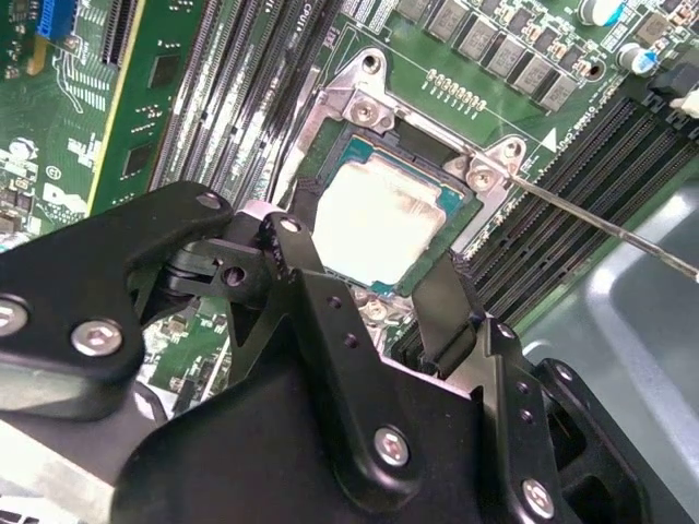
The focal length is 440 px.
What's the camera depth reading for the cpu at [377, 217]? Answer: About 15.4 cm
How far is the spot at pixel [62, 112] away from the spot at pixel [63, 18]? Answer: About 3.2 cm
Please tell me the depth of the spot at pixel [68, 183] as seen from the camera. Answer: About 15.9 cm
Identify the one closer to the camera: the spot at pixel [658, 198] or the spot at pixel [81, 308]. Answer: The spot at pixel [81, 308]
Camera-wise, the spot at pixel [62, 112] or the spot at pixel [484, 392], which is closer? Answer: The spot at pixel [484, 392]
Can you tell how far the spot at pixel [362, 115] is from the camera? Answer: About 13.6 cm
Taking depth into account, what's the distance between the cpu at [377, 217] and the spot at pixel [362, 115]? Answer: About 3.6 cm
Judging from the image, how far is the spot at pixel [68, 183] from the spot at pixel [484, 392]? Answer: About 15.9 cm
